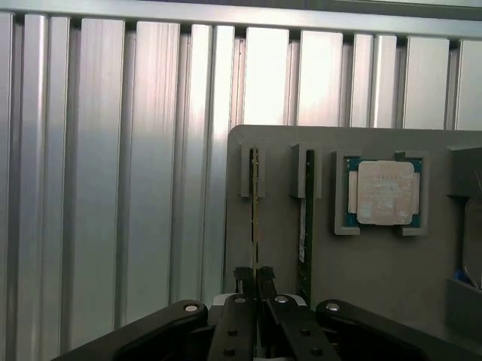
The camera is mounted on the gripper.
### the square silver CPU at (385,192) how wide
A rough figure will do.
39 millimeters.

